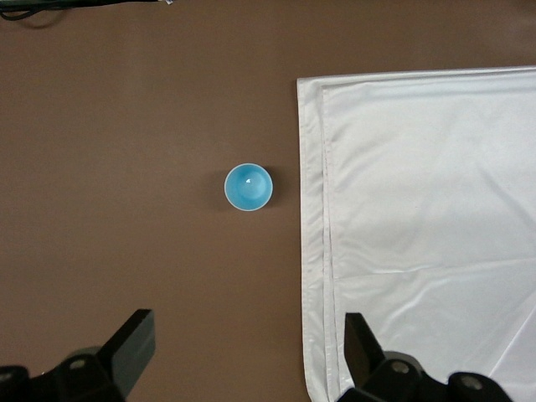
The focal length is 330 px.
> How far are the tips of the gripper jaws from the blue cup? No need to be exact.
444 mm
